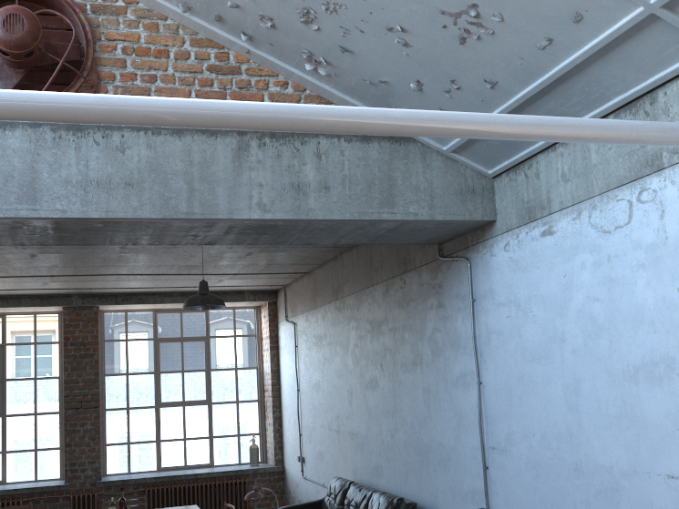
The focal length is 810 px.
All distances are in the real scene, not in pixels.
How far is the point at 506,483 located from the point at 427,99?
3044 millimetres

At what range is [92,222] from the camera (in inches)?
226

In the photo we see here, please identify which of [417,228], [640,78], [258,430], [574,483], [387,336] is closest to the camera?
[640,78]

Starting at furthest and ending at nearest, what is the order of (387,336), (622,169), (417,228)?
1. (387,336)
2. (417,228)
3. (622,169)

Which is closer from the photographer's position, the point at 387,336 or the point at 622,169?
the point at 622,169

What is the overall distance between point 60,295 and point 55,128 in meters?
8.27

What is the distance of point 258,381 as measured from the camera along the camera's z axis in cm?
1483

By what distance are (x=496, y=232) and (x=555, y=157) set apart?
1.01 meters

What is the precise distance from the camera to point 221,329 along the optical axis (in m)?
14.8

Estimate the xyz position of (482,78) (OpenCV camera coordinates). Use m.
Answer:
(0.93, -1.14, 5.28)

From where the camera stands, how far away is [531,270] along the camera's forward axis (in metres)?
5.97

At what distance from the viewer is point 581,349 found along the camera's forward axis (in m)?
5.36

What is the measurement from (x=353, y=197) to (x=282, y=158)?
61cm

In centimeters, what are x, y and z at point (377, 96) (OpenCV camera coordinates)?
(28, -118, 604)

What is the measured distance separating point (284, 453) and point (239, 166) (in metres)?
8.91

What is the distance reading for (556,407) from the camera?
18.5 ft

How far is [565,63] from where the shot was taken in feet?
15.6

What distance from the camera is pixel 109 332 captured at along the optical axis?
14260 millimetres

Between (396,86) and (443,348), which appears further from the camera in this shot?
(443,348)

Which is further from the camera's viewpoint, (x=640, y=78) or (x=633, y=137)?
(x=640, y=78)

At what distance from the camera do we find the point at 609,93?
489 centimetres

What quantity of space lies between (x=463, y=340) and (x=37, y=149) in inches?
149

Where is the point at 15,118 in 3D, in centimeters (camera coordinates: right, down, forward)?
(-99, -41, 249)
